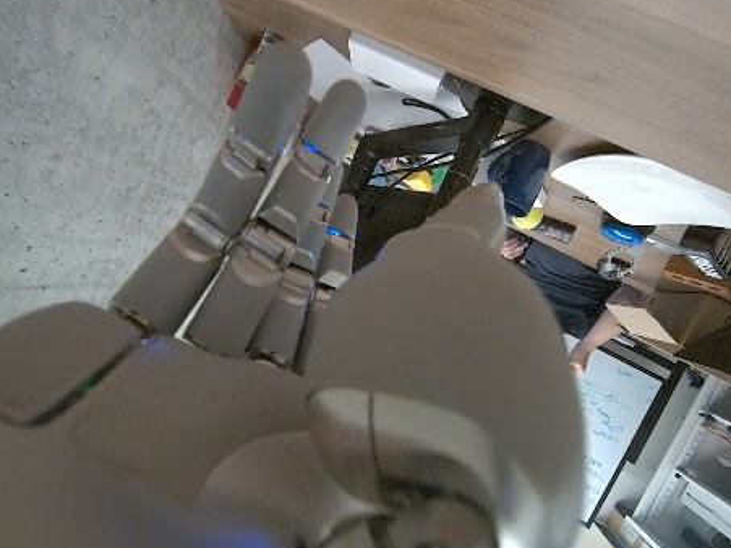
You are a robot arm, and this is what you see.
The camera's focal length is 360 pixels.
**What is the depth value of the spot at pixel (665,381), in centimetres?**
About 184.5 centimetres.

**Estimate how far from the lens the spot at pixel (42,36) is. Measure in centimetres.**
Depth: 40.1 centimetres.

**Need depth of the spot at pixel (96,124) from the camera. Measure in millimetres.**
Depth: 516 millimetres.

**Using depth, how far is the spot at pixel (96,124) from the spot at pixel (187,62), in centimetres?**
Just about 21.8 centimetres.

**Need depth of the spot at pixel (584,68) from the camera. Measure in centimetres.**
35.9 centimetres or so.

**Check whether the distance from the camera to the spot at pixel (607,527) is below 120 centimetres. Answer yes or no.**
No

